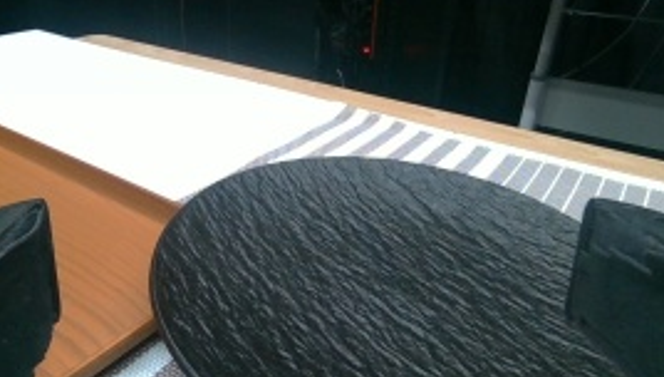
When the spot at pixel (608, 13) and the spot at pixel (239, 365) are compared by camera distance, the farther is the spot at pixel (608, 13).
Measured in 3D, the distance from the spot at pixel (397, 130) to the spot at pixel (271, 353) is 29cm.
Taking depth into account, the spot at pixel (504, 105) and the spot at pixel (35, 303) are 179cm apart.
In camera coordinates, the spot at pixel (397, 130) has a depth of 45cm.
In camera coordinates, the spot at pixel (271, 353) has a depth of 19cm.
